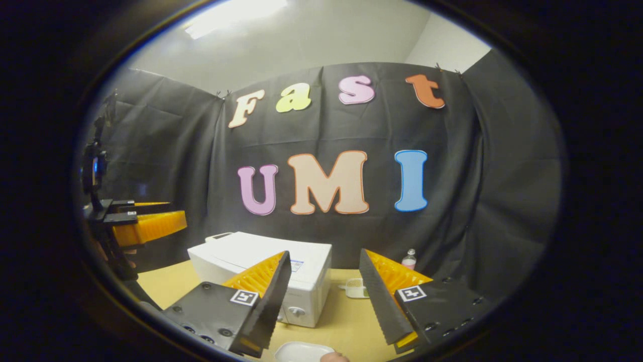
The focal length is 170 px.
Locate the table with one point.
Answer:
(346, 322)

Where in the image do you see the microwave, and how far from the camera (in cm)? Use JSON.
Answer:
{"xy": [311, 271], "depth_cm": 33.4}

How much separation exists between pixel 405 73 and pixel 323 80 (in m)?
0.495

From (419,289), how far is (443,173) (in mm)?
736

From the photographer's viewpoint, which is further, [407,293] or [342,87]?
[342,87]

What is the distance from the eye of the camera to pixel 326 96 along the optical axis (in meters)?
0.755

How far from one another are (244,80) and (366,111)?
119.4cm

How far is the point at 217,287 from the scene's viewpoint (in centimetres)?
6.1

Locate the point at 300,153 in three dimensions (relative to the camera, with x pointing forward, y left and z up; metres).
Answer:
(0.773, 0.111, 0.176)

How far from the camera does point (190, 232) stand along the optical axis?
85.1 centimetres

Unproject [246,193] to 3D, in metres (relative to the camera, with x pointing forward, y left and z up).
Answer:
(0.848, 0.437, -0.056)

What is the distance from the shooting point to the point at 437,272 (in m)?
0.594

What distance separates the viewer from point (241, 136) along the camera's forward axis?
87.1cm

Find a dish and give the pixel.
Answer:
(304, 351)

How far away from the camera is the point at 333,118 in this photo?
736 millimetres

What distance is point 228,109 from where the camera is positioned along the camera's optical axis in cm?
91.2

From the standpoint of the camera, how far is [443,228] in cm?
59.2

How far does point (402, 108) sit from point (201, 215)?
144.5cm

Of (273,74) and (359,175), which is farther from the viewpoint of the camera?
(273,74)

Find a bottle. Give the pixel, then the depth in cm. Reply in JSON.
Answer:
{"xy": [409, 259], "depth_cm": 50.3}

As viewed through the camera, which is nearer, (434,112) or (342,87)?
(434,112)
